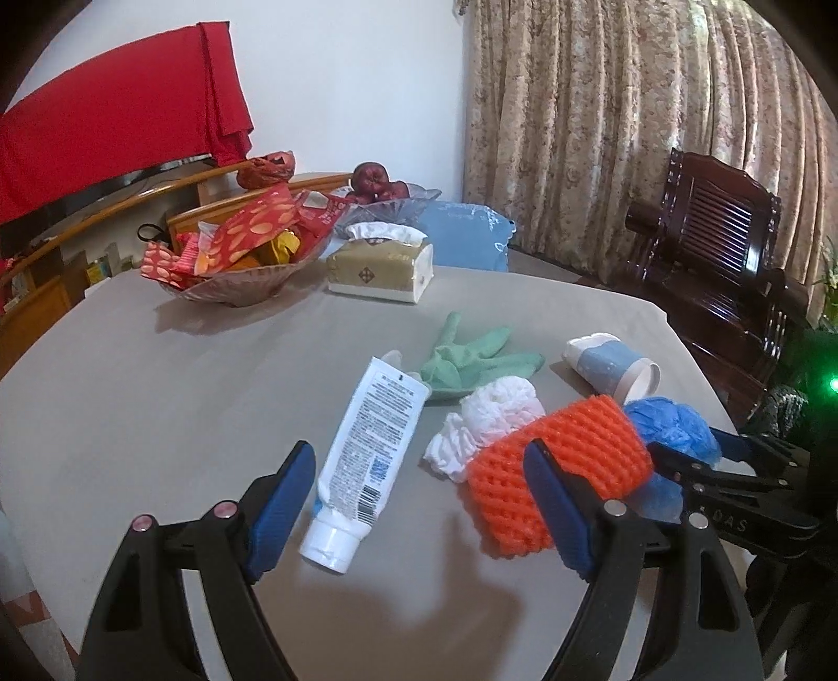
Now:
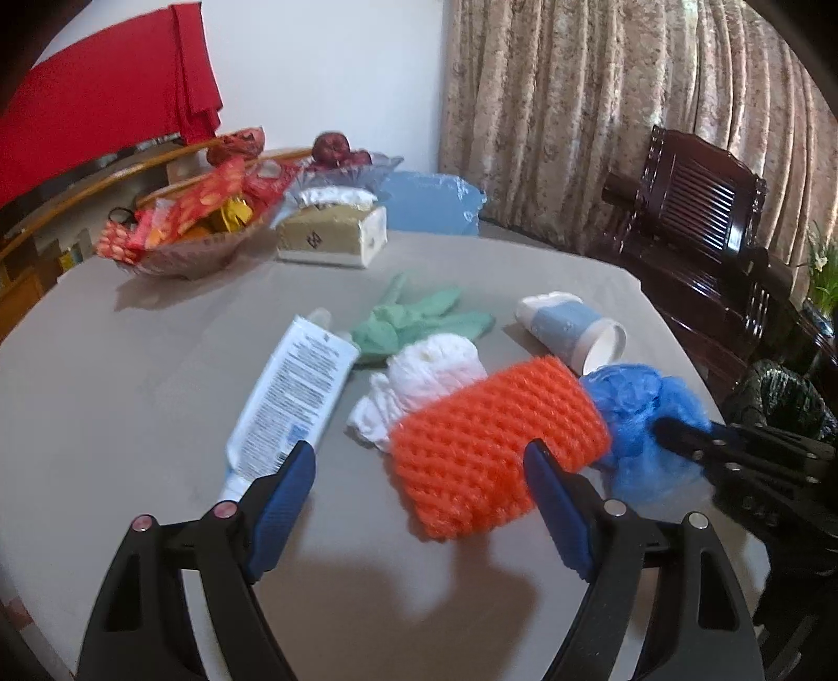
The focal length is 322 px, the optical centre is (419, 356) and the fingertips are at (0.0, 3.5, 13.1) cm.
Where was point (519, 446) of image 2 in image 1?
[580, 474]
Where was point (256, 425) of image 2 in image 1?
[342, 460]
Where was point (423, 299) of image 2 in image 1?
[478, 339]
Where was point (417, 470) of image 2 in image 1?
[493, 497]
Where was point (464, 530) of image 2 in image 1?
[532, 548]
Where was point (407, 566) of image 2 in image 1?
[481, 581]
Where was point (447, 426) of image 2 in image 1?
[519, 459]
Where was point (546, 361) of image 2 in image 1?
[601, 400]
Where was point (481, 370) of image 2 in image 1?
[540, 408]
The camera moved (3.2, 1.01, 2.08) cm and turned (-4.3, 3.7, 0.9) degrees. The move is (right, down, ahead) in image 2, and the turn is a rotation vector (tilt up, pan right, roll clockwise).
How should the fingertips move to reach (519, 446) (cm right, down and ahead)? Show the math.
Match in image 1: (580, 474)
Lens distortion: too large to triangulate
Estimated depth ≈ 13.6 cm
Right of the camera ≈ 4.5 cm
Down from the camera ≈ 4.0 cm
Offset = (right, down, depth) − fingertips = (4.5, 4.0, 13.6) − (0.0, 3.5, 13.1) = (4.5, 0.5, 0.5) cm
If I closed now, would that point be between the fingertips? maybe
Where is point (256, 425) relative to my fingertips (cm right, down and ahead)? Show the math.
Match in image 1: (342, 460)
Lens distortion: too large to triangulate
Estimated depth ≈ 14.9 cm
Right of the camera ≈ -8.4 cm
Down from the camera ≈ 3.5 cm
Offset = (right, down, depth) − fingertips = (-8.4, 3.5, 14.9) − (0.0, 3.5, 13.1) = (-8.4, 0.0, 1.8) cm
If I closed now, would that point be between the fingertips? no
